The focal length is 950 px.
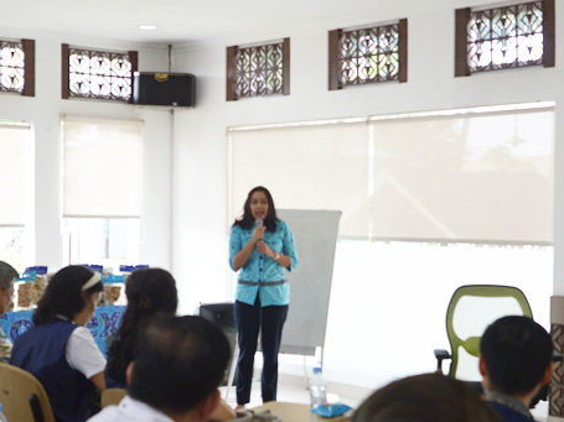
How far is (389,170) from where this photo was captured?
794 cm

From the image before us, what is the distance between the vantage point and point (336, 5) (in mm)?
7793

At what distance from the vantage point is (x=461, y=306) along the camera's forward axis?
619cm

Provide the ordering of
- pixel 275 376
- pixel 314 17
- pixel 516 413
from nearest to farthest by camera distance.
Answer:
pixel 516 413 → pixel 275 376 → pixel 314 17

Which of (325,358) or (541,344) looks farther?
(325,358)

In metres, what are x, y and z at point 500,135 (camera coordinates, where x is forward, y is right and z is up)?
(7.27, 1.63, 0.56)

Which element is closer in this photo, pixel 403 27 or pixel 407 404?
pixel 407 404

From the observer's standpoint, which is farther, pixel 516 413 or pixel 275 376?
pixel 275 376

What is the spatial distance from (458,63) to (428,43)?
13.2 inches

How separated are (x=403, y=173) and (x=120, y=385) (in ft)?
14.2

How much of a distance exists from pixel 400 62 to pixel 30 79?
3.45 m

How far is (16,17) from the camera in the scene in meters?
8.20

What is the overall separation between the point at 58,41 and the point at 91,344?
5672 mm

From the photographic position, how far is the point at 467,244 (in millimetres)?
7529

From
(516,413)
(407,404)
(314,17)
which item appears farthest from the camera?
(314,17)

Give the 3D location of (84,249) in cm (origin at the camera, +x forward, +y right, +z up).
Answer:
(935, -196, -38)

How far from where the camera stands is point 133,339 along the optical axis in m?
3.69

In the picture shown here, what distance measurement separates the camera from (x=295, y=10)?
7986 mm

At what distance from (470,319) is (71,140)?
15.0 feet

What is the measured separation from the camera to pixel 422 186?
7.72m

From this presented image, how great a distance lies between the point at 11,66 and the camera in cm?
873

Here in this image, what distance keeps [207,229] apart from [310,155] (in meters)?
1.48

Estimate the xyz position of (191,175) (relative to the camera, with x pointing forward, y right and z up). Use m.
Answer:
(9.57, -0.92, 0.36)
